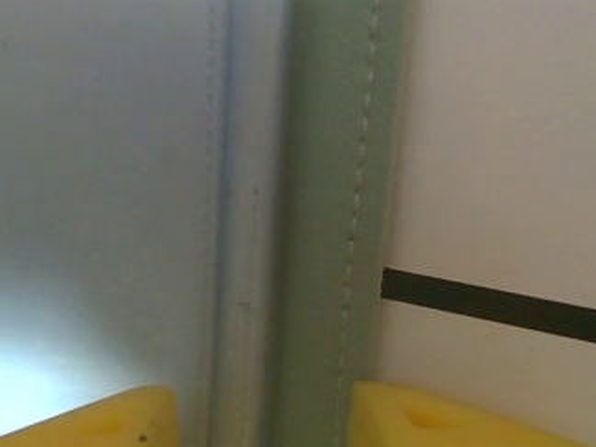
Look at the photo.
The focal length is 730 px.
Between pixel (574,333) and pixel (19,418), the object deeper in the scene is pixel (19,418).
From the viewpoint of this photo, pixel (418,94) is 8.5 centimetres away.
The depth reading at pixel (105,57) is 8.9 centimetres.
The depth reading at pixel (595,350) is 8.6 centimetres.
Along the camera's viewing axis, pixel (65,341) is 10.1 centimetres out.
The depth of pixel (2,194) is 9.9 centimetres.
